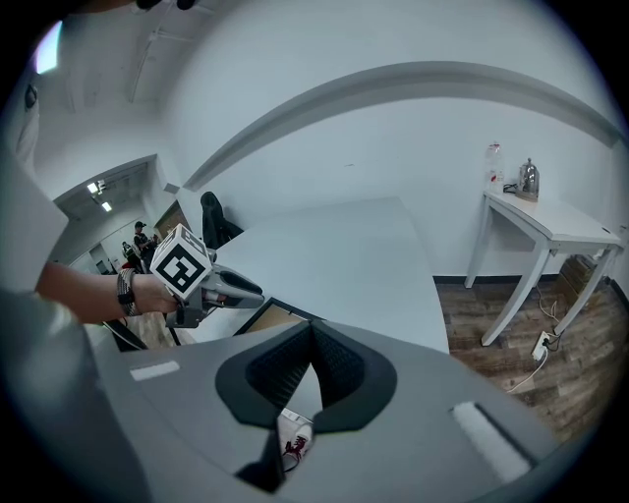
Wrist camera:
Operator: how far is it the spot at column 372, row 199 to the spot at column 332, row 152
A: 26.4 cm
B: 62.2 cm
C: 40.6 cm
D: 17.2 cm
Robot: C
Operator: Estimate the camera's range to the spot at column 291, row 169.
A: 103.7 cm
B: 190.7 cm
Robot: A
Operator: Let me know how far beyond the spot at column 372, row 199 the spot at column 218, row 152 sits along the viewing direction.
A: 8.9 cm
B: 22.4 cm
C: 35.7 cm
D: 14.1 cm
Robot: B
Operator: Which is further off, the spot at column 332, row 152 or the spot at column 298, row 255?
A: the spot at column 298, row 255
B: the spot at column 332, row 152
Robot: B
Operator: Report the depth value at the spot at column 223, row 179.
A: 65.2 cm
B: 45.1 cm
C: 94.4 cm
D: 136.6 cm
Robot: D
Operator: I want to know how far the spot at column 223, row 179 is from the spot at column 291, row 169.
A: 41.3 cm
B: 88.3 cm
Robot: B
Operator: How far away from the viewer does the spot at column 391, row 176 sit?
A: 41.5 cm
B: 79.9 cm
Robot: B
